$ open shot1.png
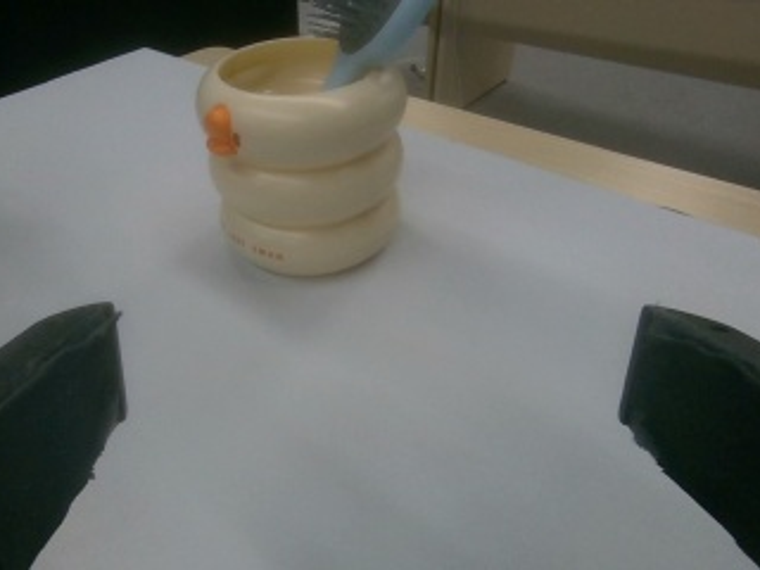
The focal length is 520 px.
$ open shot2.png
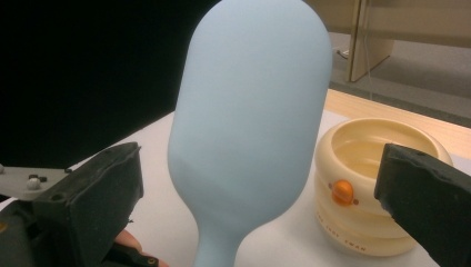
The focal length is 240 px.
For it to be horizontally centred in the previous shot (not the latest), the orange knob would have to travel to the right.
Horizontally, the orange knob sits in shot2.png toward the right.
